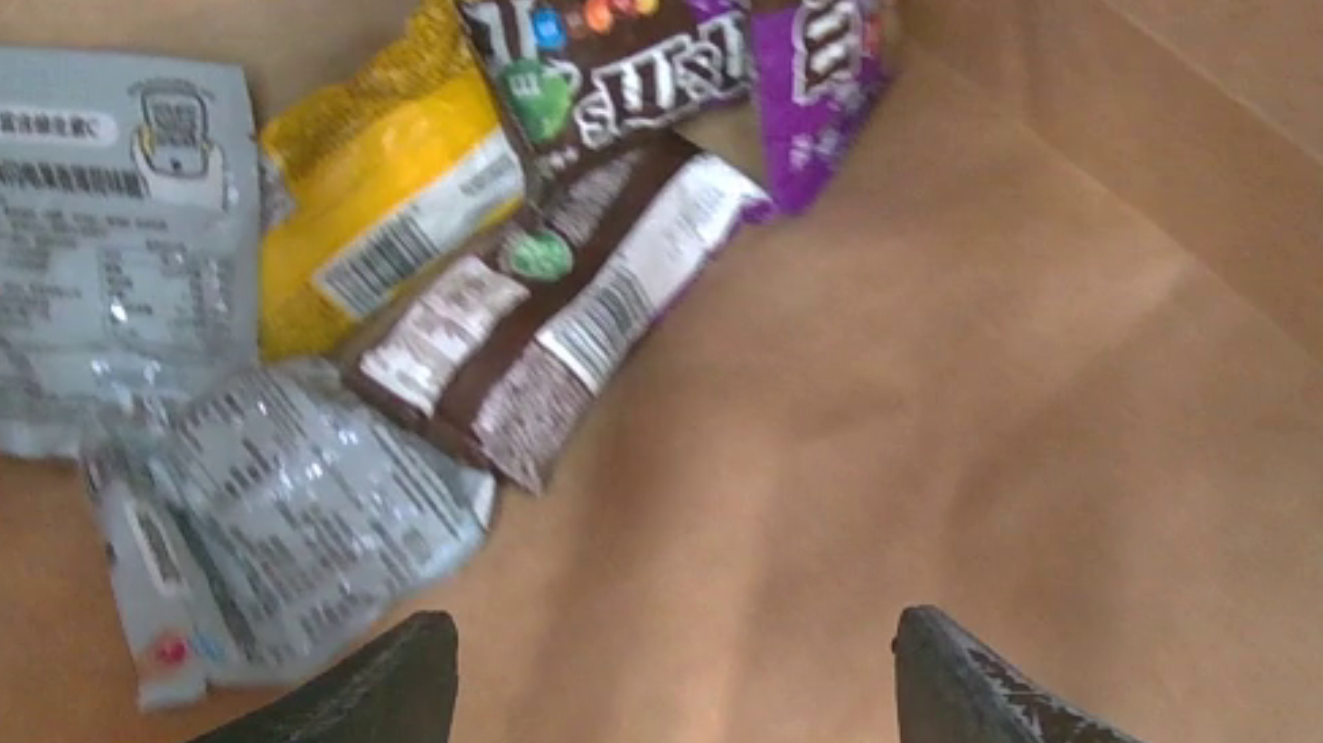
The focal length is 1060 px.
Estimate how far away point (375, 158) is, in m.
0.258
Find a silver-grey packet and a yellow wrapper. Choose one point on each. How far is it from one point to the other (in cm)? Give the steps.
Silver-grey packet: at (272, 516), depth ≈ 24.1 cm
Yellow wrapper: at (380, 180), depth ≈ 25.9 cm
Difference across the image ≈ 8.4 cm
Depth difference = 25.9 - 24.1 = 1.8 cm
Distance = sqrt(difference across the image^2 + depth difference^2) = sqrt(8.4^2 + 1.8^2) = 8.6 cm
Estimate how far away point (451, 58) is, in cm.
25.4
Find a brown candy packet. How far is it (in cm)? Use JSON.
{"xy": [562, 299], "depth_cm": 25.5}
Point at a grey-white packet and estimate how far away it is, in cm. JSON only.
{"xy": [66, 248], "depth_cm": 25.4}
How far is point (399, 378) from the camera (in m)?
0.248
